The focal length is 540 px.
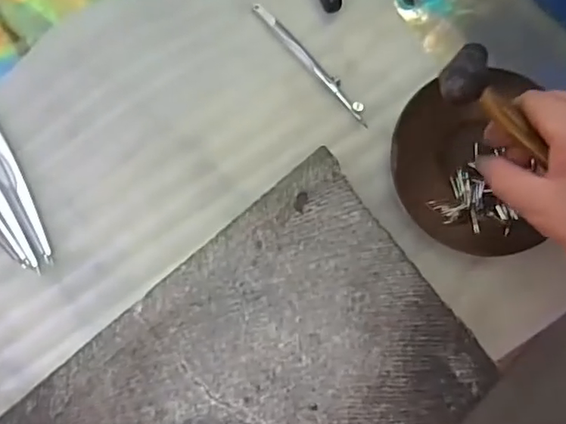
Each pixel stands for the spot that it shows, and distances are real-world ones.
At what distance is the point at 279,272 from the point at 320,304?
0.087 ft

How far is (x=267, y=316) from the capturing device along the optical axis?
0.281 m

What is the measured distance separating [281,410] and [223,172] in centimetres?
14.5

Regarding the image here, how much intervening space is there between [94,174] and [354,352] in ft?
0.617

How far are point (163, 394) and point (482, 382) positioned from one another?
16.2 centimetres

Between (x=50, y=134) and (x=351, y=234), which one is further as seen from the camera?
(x=50, y=134)

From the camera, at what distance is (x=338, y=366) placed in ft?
0.917

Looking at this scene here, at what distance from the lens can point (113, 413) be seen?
27.6 centimetres

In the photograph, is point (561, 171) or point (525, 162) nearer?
point (561, 171)

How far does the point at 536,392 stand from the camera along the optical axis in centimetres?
39.5

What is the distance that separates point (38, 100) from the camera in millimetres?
345

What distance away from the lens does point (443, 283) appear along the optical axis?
0.340 metres

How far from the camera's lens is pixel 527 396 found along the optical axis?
0.393m

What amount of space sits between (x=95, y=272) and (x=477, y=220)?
238 millimetres

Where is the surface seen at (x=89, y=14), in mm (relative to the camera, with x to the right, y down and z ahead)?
(-125, -129, 354)

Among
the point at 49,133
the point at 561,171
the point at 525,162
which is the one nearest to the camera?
the point at 561,171

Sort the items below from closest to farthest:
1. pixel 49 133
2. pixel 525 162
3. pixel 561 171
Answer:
pixel 561 171, pixel 525 162, pixel 49 133

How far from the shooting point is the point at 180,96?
1.128 feet

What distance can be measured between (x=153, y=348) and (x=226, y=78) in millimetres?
171

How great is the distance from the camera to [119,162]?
0.337 meters

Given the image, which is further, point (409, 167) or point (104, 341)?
point (409, 167)

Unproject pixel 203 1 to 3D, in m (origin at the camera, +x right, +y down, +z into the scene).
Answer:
(-0.052, -0.139, 0.356)

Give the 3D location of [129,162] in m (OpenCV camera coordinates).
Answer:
(-0.093, -0.031, 0.338)
